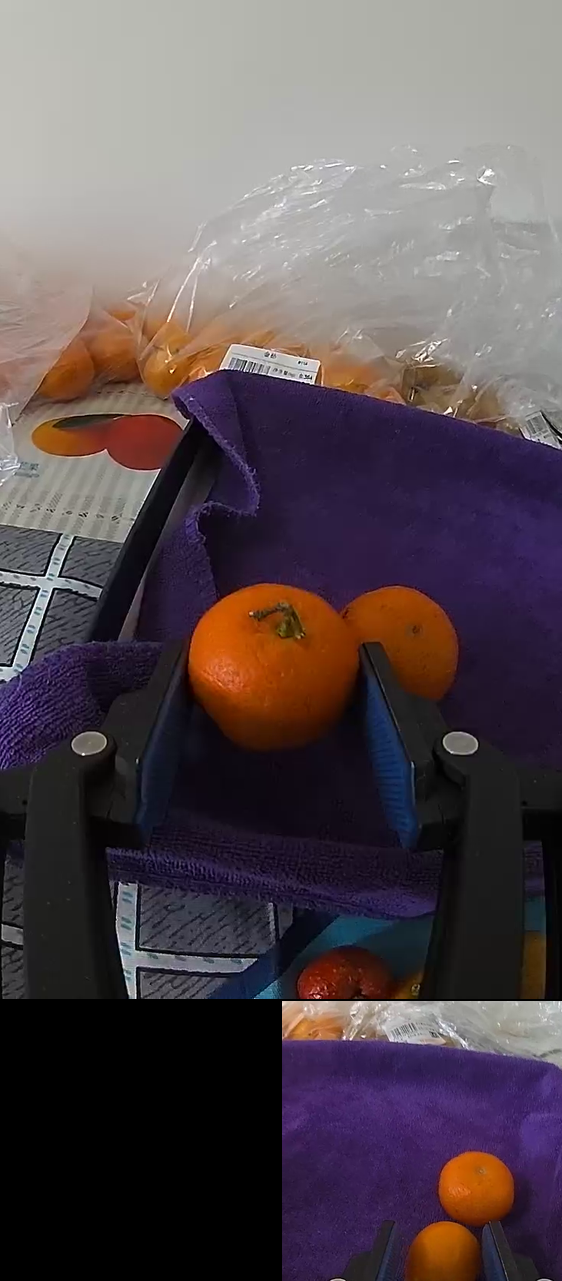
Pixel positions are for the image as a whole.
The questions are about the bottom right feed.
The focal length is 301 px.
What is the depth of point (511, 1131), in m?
0.21
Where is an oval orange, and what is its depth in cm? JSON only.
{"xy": [442, 1265], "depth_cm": 10.7}
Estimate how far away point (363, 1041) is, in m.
0.24
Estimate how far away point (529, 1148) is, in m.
0.19
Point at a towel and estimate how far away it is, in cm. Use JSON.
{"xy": [346, 1124], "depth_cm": 21.1}
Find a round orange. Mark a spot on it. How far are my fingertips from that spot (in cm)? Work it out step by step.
Where the fingertips would meet: pixel (443, 1235), depth ≈ 12.9 cm
Round orange: pixel (476, 1187), depth ≈ 14.3 cm
Forward = object depth - fingertip depth = 14.3 - 12.9 = 1.4 cm
Right of the fingertips ≈ 1.6 cm
Down from the fingertips ≈ -2.0 cm
Total distance = sqrt(forward^2 + right^2 + down^2) = sqrt(1.4^2 + 1.6^2 + (-2.0)^2) = 2.9 cm
